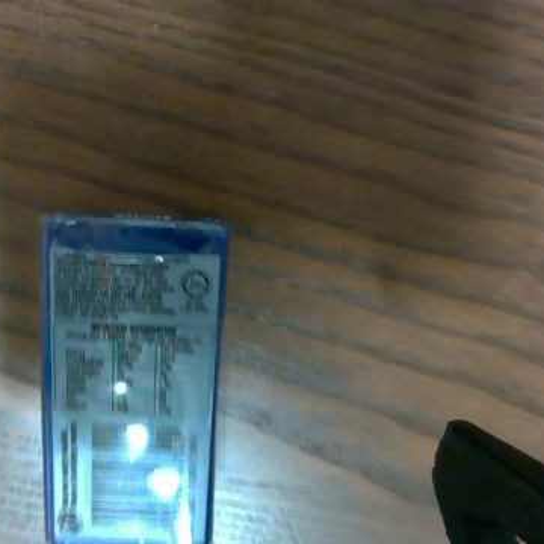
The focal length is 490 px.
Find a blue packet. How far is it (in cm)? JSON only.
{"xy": [133, 289], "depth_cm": 10.1}
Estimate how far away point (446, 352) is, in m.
0.13
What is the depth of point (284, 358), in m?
0.13
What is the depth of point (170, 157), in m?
0.12
